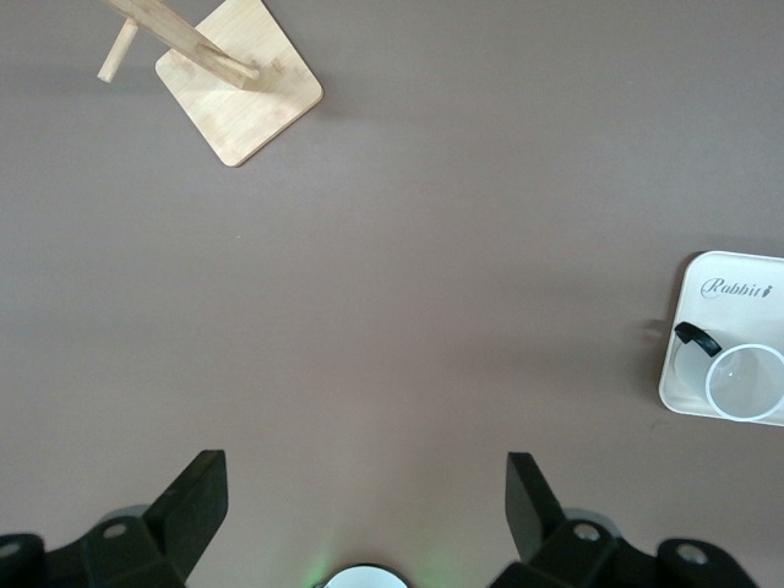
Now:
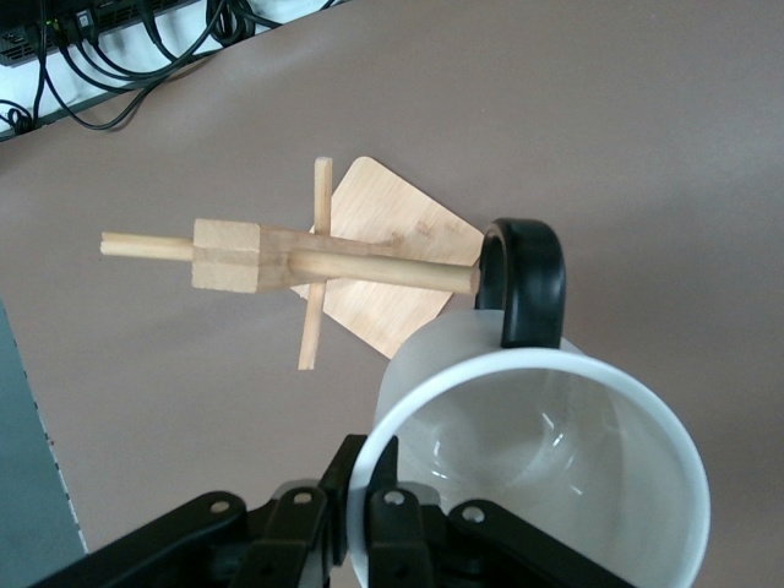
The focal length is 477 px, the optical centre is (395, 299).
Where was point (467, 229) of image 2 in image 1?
[310, 78]
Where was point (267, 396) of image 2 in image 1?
[118, 162]
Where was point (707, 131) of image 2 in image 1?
[507, 68]
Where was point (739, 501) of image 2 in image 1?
[439, 348]
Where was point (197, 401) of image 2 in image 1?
[58, 147]
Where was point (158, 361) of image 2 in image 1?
[30, 102]
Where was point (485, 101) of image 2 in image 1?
out of view
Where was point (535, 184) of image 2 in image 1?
[374, 62]
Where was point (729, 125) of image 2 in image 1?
[523, 69]
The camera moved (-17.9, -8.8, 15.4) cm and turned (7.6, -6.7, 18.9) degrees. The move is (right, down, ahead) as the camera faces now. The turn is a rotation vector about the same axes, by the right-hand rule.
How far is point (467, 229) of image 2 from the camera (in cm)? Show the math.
Same point in image 1: (310, 78)
Lens distortion: small
With the camera's turn undone = (310, 78) rotated by (-7.6, 6.7, -18.9) degrees = (316, 181)
Disparity in x = 316 - 467 = -151 px
Pixels from centre = 316 - 395 = -79 px
Depth = (focal length * move right - pixels from centre * move ahead) / disparity = (477 * (-17.9) - (-79) * 15.4) / (-151) = (-8538.3 - (-1216.6)) / (-151) = -7321.7 / (-151) = 48.5 cm
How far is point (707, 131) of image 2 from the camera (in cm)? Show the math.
Same point in image 1: (507, 68)
Lens distortion: small
With the camera's turn undone = (507, 68) rotated by (-7.6, 6.7, -18.9) degrees = (489, 105)
Disparity in x = 489 - 707 = -218 px
Pixels from centre = 489 - 395 = 94 px
Depth = (focal length * move right - pixels from centre * move ahead) / disparity = (477 * (-17.9) - 94 * 15.4) / (-218) = (-8538.3 - 1447.6) / (-218) = -9985.9 / (-218) = 45.8 cm
